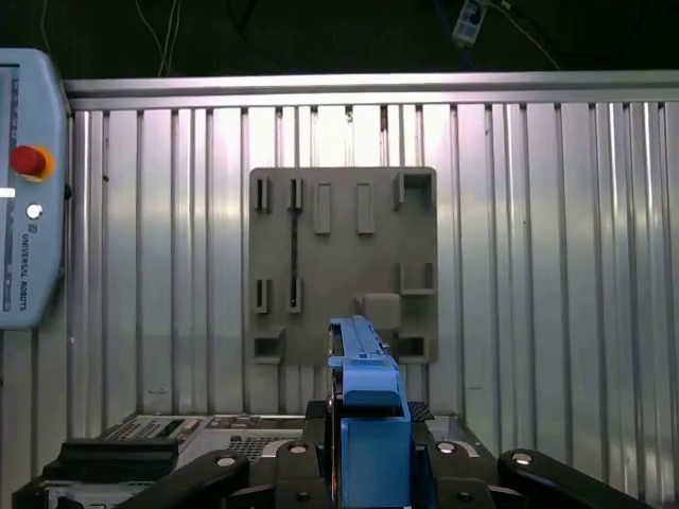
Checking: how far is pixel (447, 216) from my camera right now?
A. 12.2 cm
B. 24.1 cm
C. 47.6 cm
C. 47.6 cm
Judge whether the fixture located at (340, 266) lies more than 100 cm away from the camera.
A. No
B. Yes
A. No
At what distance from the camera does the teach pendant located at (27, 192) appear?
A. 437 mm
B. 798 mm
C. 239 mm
A. 437 mm
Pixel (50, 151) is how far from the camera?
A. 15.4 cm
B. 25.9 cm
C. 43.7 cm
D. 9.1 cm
C. 43.7 cm
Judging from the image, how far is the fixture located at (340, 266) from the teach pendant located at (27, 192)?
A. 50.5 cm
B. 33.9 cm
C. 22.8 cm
B. 33.9 cm
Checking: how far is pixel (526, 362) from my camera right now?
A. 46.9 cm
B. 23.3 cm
A. 46.9 cm
